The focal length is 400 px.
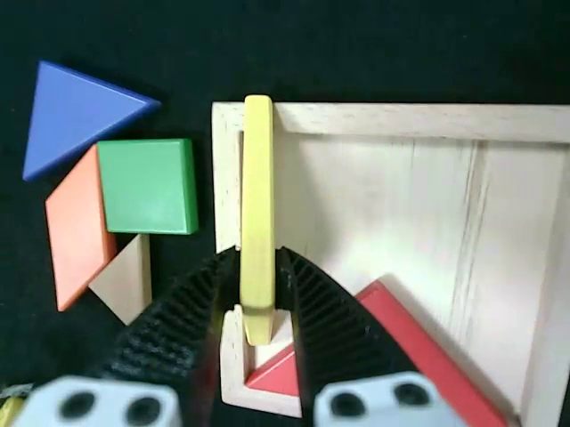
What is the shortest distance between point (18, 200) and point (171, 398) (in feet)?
0.477

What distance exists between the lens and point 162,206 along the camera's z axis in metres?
0.151

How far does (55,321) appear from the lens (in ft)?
0.618

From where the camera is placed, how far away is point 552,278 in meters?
0.129

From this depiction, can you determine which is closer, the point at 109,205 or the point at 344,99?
the point at 344,99

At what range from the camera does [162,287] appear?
16.9 centimetres

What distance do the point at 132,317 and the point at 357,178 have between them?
10.6cm

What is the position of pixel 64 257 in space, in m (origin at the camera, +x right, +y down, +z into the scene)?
(-0.088, 0.021, 0.165)

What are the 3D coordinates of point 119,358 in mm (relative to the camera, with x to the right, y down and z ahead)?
(-34, 32, 86)

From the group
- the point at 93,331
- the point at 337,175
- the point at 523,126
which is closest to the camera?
the point at 523,126

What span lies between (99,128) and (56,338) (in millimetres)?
106

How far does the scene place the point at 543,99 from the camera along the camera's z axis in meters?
0.121

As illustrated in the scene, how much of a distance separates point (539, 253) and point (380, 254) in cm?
4.9

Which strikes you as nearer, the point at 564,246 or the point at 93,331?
the point at 564,246

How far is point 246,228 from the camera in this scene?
0.122 metres

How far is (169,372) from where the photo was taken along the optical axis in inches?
3.23

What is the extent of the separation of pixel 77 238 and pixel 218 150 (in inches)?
2.81

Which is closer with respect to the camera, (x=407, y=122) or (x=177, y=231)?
(x=407, y=122)

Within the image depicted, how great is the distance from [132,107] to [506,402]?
170mm

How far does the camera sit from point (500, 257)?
13.3 centimetres

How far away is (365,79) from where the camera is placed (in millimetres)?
132

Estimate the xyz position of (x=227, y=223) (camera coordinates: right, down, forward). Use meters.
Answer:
(-0.019, 0.006, 0.147)

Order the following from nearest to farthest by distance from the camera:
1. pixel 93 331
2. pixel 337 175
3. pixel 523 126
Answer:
pixel 523 126
pixel 337 175
pixel 93 331
